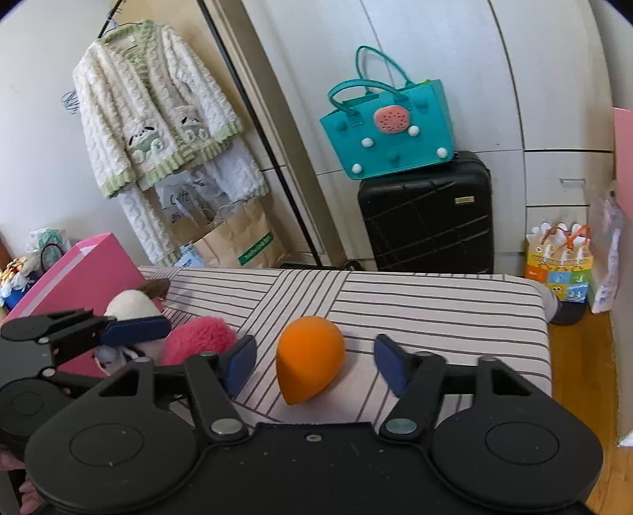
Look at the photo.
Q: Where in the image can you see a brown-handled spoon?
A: no brown-handled spoon visible
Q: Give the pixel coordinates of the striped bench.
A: <435, 305>
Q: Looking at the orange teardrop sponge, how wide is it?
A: about 37 millimetres
